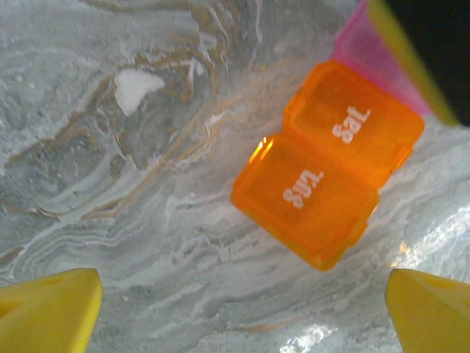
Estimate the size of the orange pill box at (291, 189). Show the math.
Physical span ≈ 4.3 cm
Edges: (250, 159), (358, 238)
Span in pixels = √((358 - 250)² + (238 - 159)²) = 134 px
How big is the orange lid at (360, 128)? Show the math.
Physical span ≈ 4.1 cm
Edges: (300, 89), (406, 158)
Span in pixels = √((406 - 300)² + (158 - 89)²) = 126 px
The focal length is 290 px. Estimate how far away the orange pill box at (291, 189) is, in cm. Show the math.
Depth = focal length · physical span / span in pixels = 290 · 4.3 / 134 = 9.3 cm
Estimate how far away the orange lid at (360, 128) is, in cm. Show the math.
Depth = focal length · physical span / span in pixels = 290 · 4.1 / 126 = 9.4 cm
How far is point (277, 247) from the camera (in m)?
0.12
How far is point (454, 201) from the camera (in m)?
0.11
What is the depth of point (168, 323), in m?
0.12
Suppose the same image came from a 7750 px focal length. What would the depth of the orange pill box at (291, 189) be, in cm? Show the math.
Depth = focal length · physical span / span in pixels = 7750 · 4.3 / 134 = 248.7 cm
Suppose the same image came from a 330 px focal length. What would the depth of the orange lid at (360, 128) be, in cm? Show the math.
Depth = focal length · physical span / span in pixels = 330 · 4.1 / 126 = 10.7 cm
